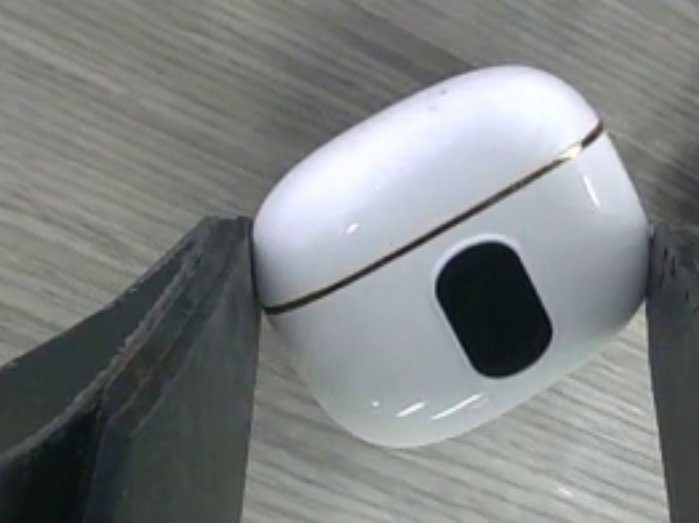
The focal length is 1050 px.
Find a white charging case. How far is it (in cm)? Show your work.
Position in the image: (457, 249)
Edges: (288, 348), (619, 164)
Span in the image = sqrt((619 - 288)^2 + (348 - 164)^2) = 379 px
Actual span ≈ 5.0 cm
Depth = focal length * actual span / span in the image = 1050 * 5.0 / 379 = 13.9 cm
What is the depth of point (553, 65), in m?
0.180
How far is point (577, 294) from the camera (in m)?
0.139
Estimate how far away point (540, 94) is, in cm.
14.3
